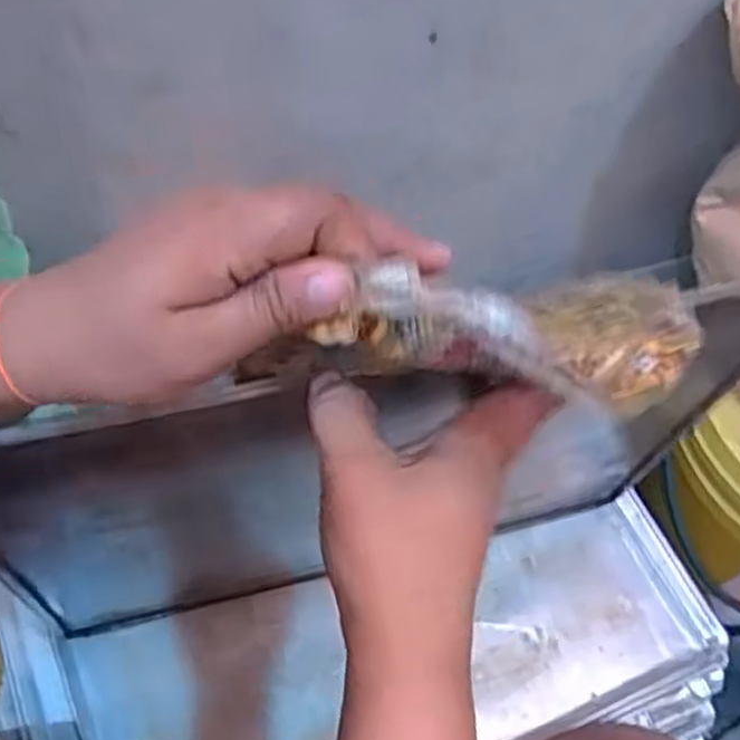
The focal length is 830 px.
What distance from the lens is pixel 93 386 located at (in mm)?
279

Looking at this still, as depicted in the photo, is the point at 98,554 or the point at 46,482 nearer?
the point at 46,482

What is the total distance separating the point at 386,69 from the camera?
19.76 inches

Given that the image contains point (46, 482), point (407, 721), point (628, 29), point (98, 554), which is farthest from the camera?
point (628, 29)

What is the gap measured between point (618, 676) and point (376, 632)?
1.406 feet

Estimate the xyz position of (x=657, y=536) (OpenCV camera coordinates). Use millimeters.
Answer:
(239, 140, 687)

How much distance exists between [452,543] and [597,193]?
44.4cm

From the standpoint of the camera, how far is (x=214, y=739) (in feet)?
1.88

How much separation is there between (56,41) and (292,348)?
0.768 ft

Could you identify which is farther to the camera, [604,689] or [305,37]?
[604,689]

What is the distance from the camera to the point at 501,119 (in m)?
0.56

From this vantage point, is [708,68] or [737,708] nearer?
[708,68]

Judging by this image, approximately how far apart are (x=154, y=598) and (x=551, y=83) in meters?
0.44

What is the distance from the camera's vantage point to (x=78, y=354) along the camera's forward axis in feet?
0.90

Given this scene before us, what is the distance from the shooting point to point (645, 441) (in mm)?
581

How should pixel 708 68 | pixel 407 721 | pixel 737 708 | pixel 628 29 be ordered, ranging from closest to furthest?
pixel 407 721, pixel 628 29, pixel 708 68, pixel 737 708

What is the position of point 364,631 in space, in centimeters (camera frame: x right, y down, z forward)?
(-0.2, 8.6, 26.7)

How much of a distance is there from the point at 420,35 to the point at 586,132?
0.537 feet

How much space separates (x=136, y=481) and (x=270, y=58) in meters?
0.24

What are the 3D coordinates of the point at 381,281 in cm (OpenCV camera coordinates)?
(0.3, -2.6, 25.7)

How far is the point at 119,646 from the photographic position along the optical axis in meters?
0.62

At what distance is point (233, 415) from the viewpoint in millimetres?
353

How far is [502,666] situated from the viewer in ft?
2.03
